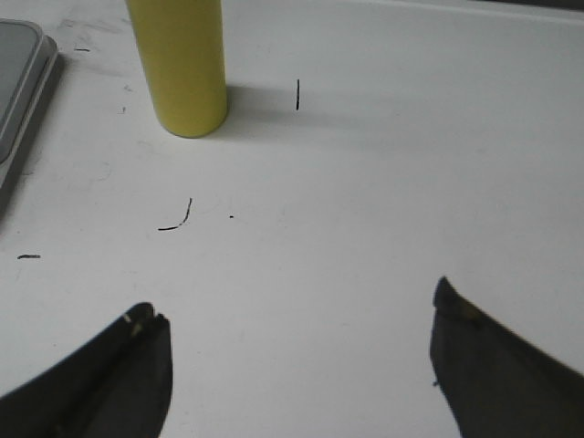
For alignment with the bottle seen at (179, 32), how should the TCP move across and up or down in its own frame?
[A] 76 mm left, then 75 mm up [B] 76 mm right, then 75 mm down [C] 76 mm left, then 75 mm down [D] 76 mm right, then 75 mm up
[A]
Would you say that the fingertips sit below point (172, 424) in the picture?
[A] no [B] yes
[A]
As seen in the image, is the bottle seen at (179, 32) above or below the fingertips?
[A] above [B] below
[A]
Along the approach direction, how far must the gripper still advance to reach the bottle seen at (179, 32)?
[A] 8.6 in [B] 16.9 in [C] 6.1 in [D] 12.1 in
[A]
